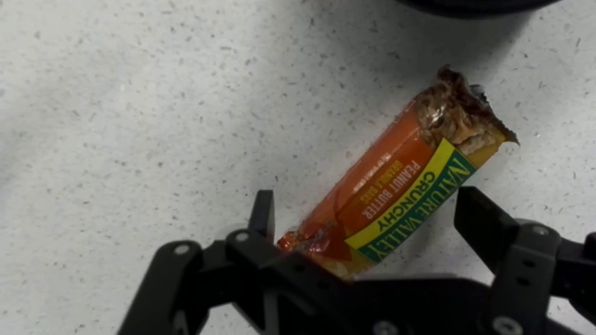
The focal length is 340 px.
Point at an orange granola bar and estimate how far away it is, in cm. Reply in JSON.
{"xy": [391, 185], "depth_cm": 15.9}
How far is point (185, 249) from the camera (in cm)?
10.6
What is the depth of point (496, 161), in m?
0.187
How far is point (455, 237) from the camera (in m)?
0.202
